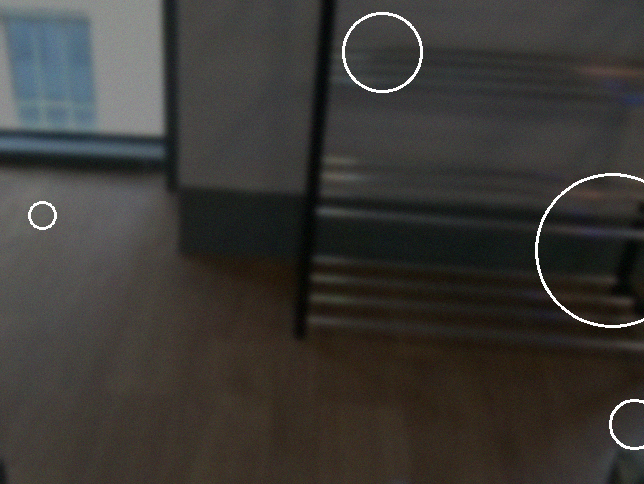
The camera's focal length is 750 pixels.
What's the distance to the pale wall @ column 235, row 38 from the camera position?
About 102.8 cm.
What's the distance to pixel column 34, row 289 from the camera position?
About 105.4 cm.
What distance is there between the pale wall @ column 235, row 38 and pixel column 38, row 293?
About 45.7 cm.
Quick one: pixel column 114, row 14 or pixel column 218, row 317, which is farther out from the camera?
Pixel column 114, row 14.
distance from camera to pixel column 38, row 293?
About 104.5 cm.
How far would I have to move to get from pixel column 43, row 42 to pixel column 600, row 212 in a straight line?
About 121.1 cm.
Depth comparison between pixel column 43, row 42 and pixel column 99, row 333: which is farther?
Pixel column 43, row 42.
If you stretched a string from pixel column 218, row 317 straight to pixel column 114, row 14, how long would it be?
About 90.5 cm.
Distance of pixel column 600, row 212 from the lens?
About 115.0 cm.
